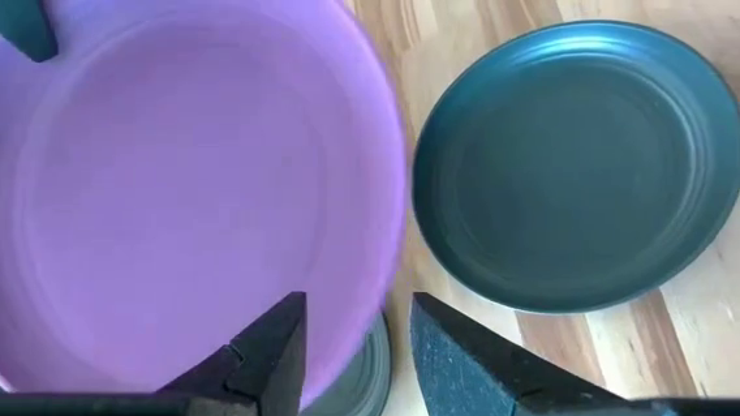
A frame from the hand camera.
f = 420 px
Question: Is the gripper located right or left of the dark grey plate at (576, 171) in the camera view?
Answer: left

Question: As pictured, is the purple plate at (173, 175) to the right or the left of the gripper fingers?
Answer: left

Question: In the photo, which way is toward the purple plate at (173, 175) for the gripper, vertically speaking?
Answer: up

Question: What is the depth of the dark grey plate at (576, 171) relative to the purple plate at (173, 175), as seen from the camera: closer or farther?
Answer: farther

